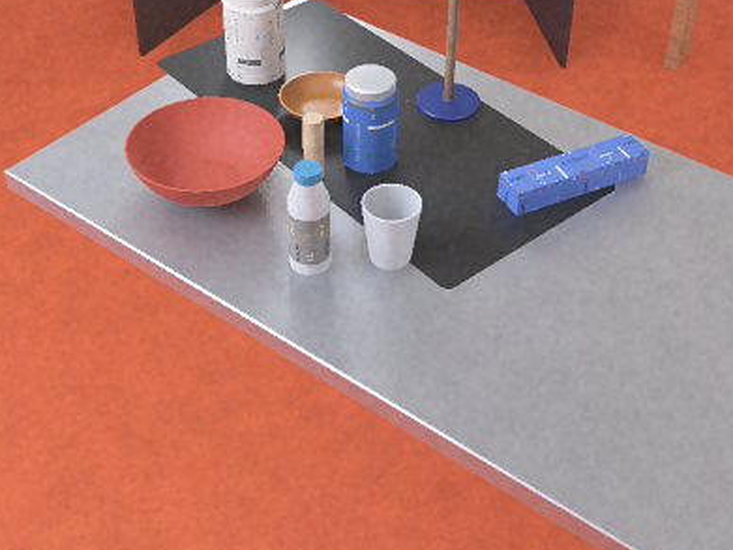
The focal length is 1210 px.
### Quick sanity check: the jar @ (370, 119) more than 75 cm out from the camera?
yes

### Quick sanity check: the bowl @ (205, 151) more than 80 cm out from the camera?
yes

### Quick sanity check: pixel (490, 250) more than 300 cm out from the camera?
no

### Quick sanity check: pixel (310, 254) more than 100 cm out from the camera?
yes

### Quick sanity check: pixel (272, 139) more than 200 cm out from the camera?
no

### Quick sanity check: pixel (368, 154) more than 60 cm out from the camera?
yes

